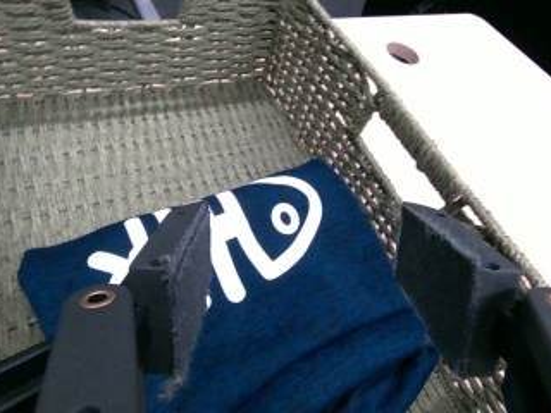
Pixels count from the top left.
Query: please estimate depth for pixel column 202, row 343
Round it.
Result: 19 cm.
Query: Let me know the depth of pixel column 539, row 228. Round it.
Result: 38 cm.
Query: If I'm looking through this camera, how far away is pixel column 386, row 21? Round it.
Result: 55 cm.
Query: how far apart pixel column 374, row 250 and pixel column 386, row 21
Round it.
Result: 44 cm.
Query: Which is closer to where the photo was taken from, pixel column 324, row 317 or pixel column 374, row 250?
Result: Pixel column 324, row 317.
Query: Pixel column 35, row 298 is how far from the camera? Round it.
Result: 18 cm.
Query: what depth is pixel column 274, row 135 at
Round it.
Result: 35 cm.
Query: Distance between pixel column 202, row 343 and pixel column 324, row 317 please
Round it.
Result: 7 cm.
